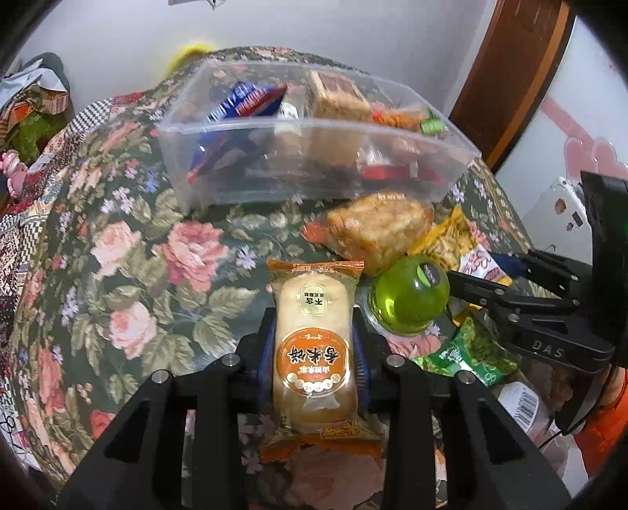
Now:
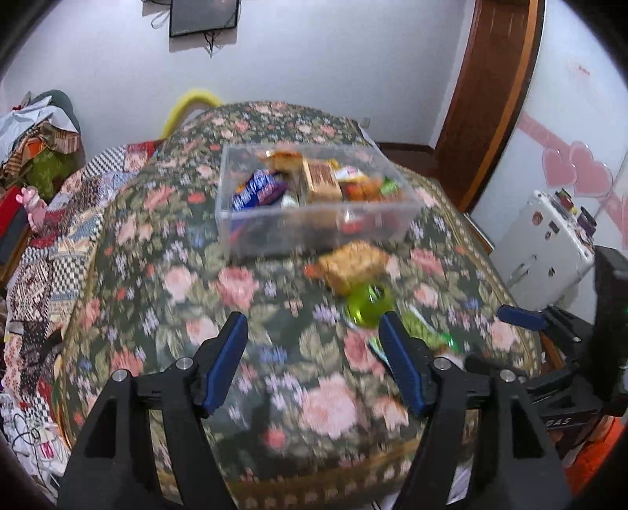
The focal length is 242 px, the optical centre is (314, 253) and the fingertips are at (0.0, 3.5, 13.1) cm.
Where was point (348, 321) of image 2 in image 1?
[373, 319]
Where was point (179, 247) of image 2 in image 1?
[124, 194]
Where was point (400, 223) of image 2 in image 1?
[440, 178]
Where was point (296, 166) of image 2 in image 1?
[300, 80]
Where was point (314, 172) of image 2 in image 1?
[327, 82]
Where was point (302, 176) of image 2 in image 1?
[308, 85]
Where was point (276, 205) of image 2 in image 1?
[264, 118]
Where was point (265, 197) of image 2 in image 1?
[248, 110]
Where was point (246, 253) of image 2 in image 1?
[213, 201]
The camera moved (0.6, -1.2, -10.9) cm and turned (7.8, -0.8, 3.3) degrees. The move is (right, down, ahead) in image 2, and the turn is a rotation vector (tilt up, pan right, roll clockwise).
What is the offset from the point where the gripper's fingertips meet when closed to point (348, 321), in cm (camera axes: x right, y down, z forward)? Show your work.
Match in image 1: (373, 319)
Lens distortion: small
Corrected for the turn = (373, 319) rotated by (-7.8, 0.8, -3.3) degrees = (384, 352)
Disparity in x = 384 - 348 = 36 px
Pixels from centre = 384 - 314 = 70 px
Depth = (focal length * move right - pixels from centre * move ahead) / disparity = (242 * 0.6 - 70 * (-10.9)) / 36 = (145.2 - (-763)) / 36 = 908.2 / 36 = 25.2 cm
Right of the camera ~ 3.7 cm
Down from the camera ~ 7.3 cm
Offset = (right, down, depth) - fingertips = (3.7, 7.3, 25.2) - (0.0, 3.5, 13.1) = (3.7, 3.8, 12.1) cm
If I closed now, would that point be between the fingertips? no
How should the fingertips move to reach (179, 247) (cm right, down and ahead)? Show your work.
Match in image 1: (124, 194)
Lens distortion: too large to triangulate
Depth ~ 27.3 cm
Right of the camera ~ -17.2 cm
Down from the camera ~ -0.8 cm
Offset = (right, down, depth) - fingertips = (-17.2, -0.8, 27.3) - (0.0, 3.5, 13.1) = (-17.2, -4.3, 14.2) cm
If I closed now, would that point be between the fingertips? no
